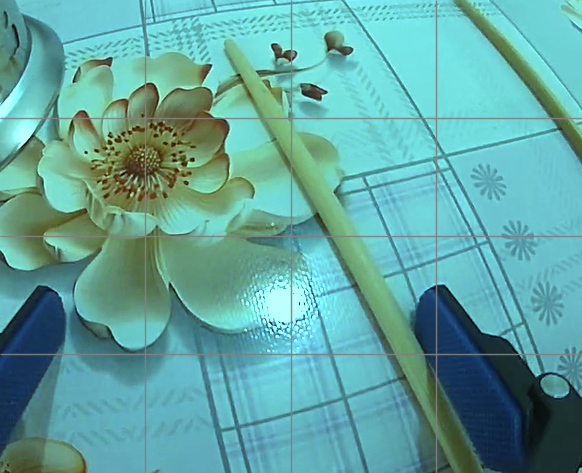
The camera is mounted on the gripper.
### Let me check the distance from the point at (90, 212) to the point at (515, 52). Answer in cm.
about 20.2 centimetres

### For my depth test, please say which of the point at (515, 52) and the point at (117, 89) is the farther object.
the point at (515, 52)

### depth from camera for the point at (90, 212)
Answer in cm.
about 12.7 centimetres

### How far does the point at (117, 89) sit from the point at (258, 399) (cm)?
about 12.3 centimetres

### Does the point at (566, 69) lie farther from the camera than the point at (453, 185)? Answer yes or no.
yes

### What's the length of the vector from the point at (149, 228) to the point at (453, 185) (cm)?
about 10.2 centimetres

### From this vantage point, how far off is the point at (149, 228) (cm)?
about 12.7 centimetres

